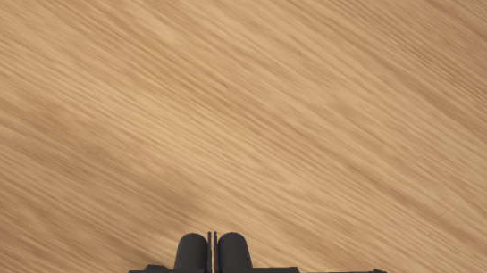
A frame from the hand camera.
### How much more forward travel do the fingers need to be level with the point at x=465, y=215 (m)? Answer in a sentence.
The approach-axis offset between the TCP and the point at x=465, y=215 is 0.048m.

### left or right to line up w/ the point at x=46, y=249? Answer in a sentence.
Compared with the jaws, the point at x=46, y=249 is off to the left.

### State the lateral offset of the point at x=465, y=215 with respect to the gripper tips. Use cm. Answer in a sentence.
Relative to the jaws, the side-to-side position of the point at x=465, y=215 is 15.4cm right.

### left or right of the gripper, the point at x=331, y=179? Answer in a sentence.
To bring the tool in line with the point at x=331, y=179, nudge it right.

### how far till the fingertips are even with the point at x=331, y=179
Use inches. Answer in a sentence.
The fingertips would come level with the point at x=331, y=179 after a forward move of 1.7in.

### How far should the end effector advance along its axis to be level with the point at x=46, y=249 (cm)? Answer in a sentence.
In the gripper's forward direction, the gap from the tips to the point at x=46, y=249 measures 1.9cm.

